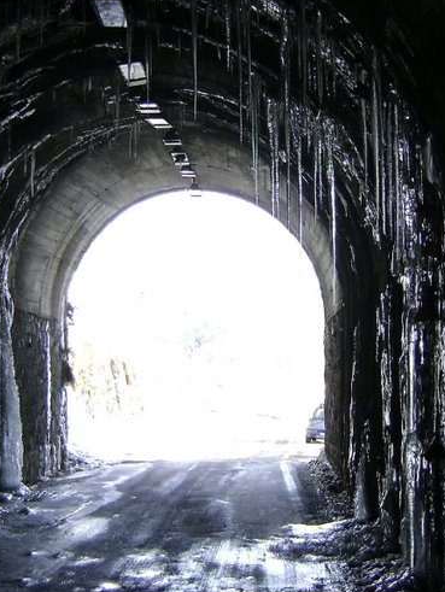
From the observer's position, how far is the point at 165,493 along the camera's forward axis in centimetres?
1354

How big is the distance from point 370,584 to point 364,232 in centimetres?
461

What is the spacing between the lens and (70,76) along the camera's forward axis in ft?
35.3

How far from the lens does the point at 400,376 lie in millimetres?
8486

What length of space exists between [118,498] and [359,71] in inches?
303

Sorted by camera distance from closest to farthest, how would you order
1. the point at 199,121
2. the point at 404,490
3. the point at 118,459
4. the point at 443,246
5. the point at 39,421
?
the point at 443,246 < the point at 404,490 < the point at 199,121 < the point at 39,421 < the point at 118,459

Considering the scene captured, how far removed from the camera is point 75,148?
44.6ft

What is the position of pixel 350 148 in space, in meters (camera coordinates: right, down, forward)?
(1.31, -1.51, 9.38)

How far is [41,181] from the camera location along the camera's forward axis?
539 inches

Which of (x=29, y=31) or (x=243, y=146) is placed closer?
(x=29, y=31)

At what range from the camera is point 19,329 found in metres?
14.8

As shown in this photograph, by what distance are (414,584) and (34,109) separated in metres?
7.37

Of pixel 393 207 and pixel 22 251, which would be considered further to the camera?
pixel 22 251

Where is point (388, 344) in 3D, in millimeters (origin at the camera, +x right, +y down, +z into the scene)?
(1702, 492, 9441)

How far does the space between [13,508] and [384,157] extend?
696cm

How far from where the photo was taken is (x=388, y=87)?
7.22m

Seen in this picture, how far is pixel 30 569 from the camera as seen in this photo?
8.12 metres

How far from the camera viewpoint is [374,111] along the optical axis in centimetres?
787

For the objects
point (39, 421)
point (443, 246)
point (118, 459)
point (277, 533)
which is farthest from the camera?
point (118, 459)

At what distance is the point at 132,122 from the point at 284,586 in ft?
25.0

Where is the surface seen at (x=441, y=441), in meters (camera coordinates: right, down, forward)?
(1.59, 1.06, 6.72)

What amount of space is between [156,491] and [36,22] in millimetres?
7652
